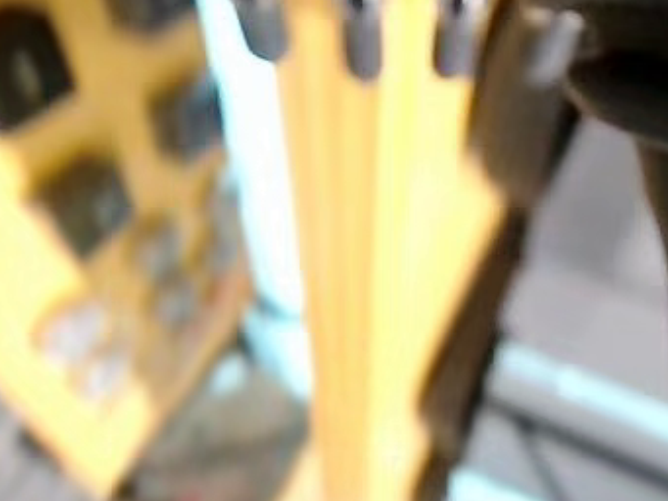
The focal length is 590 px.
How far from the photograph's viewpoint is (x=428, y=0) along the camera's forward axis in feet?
0.583

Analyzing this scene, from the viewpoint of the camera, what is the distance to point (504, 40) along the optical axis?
0.729 feet

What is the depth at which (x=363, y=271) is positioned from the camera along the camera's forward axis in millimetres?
262

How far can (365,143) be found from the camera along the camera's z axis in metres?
0.208

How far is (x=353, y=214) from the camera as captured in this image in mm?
238

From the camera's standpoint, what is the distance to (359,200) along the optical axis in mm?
231

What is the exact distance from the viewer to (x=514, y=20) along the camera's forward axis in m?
0.216
